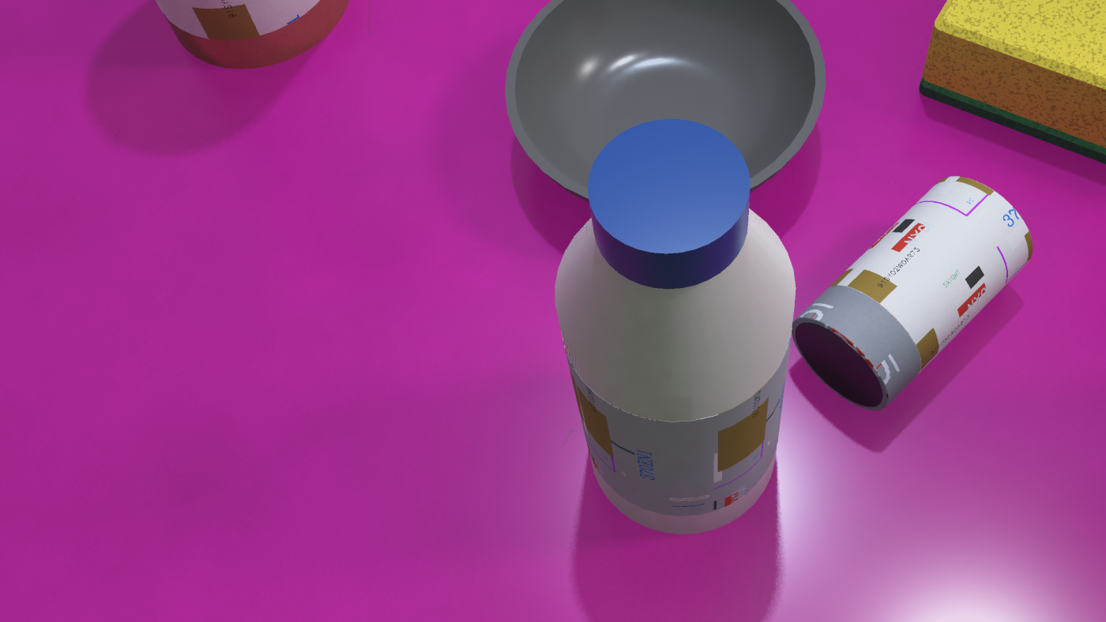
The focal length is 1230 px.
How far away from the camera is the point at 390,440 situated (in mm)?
349

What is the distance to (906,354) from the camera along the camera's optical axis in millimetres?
315

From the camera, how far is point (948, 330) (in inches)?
12.66

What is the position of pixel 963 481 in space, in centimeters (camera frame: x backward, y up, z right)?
(-32.4, -4.5, 10.9)

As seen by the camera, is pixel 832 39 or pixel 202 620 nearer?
pixel 202 620

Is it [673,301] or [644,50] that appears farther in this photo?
[644,50]

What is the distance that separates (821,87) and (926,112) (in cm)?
4.5

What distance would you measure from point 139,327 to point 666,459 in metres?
0.184

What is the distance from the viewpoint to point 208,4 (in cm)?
39.4

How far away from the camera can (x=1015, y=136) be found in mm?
374

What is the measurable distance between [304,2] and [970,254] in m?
0.228

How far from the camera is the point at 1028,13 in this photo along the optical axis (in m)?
0.354

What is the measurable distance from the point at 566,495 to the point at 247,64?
0.193 metres

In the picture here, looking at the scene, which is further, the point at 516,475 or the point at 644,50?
the point at 644,50

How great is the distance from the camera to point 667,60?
1.304ft

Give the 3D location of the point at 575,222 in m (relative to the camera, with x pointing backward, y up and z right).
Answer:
(-0.377, 0.027, 0.007)

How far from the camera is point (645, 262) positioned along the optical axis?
0.735 ft
